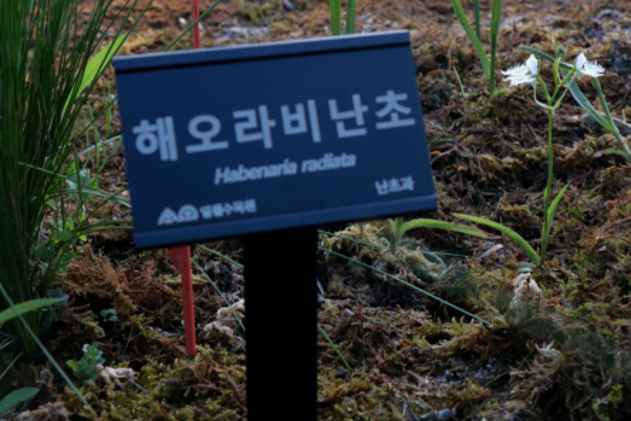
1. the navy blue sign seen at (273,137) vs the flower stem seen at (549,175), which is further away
The flower stem
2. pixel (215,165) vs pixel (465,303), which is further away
Pixel (465,303)
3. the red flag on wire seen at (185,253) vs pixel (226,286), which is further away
Pixel (226,286)
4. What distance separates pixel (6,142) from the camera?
About 68.9 centimeters
